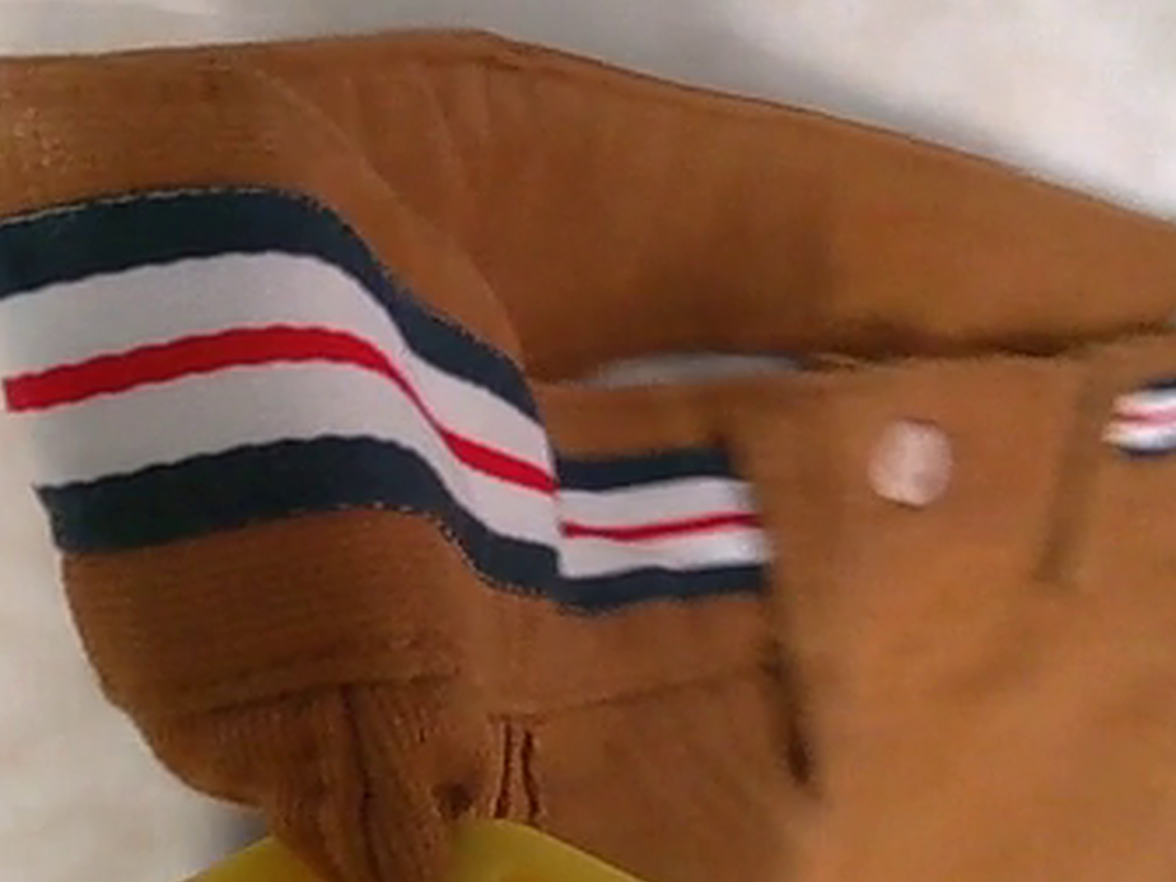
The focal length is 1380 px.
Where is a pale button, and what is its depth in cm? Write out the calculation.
Location: (911, 463)
Opposite edges: (897, 503), (924, 423)
Apparent span = √((924 − 897)² + (503 − 423)²) = 84 px
Actual span ≈ 1.6 cm
Depth = focal length × actual span ÷ apparent span = 1380 × 1.6 ÷ 84 = 26.3 cm
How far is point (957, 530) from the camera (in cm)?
27.5
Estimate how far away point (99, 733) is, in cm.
19.3
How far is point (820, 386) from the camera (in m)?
0.24
